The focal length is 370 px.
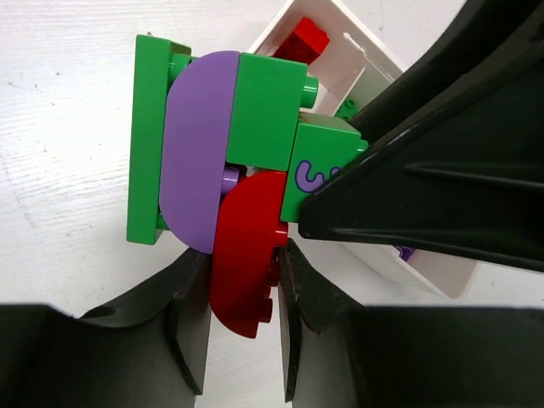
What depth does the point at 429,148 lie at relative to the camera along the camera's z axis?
0.11m

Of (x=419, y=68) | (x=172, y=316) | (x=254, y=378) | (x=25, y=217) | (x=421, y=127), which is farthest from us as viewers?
(x=254, y=378)

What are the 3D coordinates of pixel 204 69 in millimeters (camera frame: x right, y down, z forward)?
(-20, -39, 105)

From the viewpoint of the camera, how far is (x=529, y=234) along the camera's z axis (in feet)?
0.36

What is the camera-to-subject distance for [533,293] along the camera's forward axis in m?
0.51

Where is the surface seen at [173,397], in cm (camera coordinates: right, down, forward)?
(-2.1, 4.1, 7.7)

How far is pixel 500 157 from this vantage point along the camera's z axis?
10.5 cm

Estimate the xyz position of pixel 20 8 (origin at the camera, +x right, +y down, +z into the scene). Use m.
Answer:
(-0.211, -0.164, 0.297)

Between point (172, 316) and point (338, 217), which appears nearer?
point (172, 316)

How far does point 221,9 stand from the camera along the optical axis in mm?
361

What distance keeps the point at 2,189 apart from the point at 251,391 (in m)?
0.29

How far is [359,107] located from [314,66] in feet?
0.21

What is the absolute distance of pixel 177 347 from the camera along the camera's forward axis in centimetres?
7.9

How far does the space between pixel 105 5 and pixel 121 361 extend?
0.36m

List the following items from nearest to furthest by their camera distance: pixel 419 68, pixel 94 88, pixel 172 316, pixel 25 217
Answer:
pixel 172 316 < pixel 419 68 < pixel 25 217 < pixel 94 88

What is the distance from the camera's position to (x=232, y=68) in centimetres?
10.6

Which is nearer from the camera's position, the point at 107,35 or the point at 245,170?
the point at 245,170

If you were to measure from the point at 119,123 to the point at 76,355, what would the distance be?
31.3cm

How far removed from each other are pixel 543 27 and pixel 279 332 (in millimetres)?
332

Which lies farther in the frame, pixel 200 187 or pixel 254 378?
pixel 254 378

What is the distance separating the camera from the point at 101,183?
0.31m

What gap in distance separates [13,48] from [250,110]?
0.972 feet

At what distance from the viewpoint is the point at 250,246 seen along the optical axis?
0.12 meters
